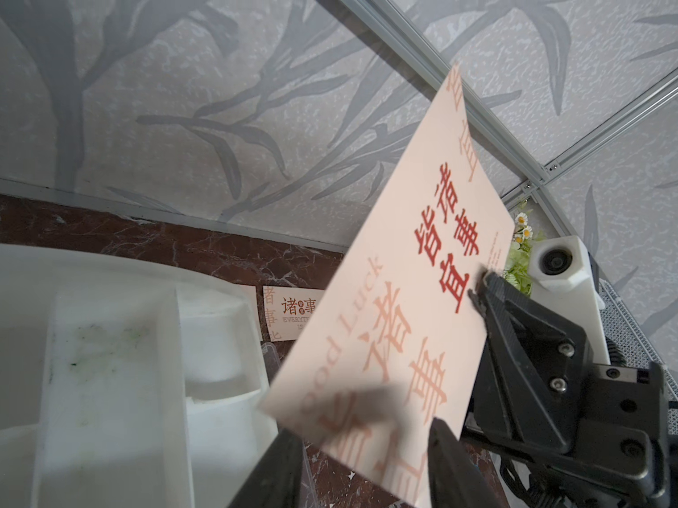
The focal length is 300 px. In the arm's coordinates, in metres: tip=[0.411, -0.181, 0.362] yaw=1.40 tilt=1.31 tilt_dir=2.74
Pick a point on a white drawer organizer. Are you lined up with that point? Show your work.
White drawer organizer: pixel (103, 381)
Going straight down, the gripper lands at: (364, 435)
Error right in the picture: about -0.073 m
Error up in the picture: about 0.043 m
Picture right, in the arm's axes = (cos(yaw), sin(yaw)) = (cos(1.40), sin(1.40)) = (0.170, 0.985)
Picture up, in the arm's axes = (-sin(yaw), cos(yaw)) = (-0.985, 0.170)
Move = error right * picture right + error up * picture up = -0.073 * (0.170, 0.985) + 0.043 * (-0.985, 0.170) = (-0.055, -0.065) m
Goal = tip + move = (0.411, -0.181) + (-0.055, -0.065) = (0.356, -0.246) m
Length of the move = sqrt((-0.055)^2 + (-0.065)^2) = 0.085 m
Lined up (within 0.02 m)? 0.085 >= 0.02, so no
